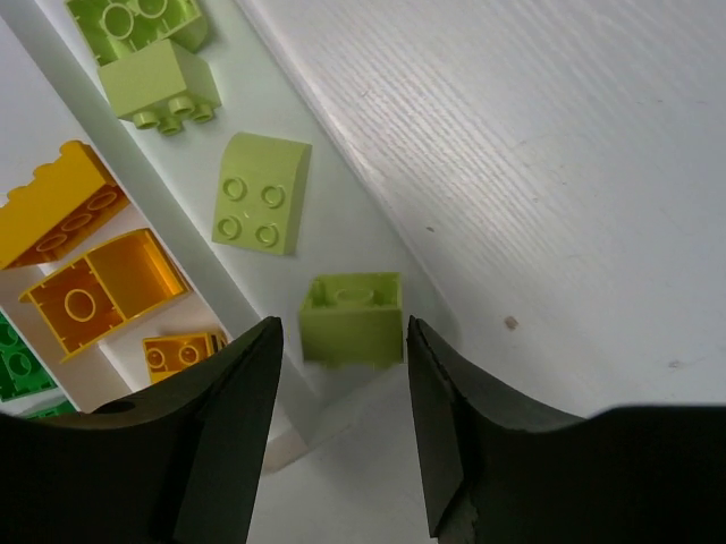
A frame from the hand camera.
Input: How far do I shift left or right to line up with the yellow-green brick? Answer in millimeters.
Output: About 3 millimeters right.
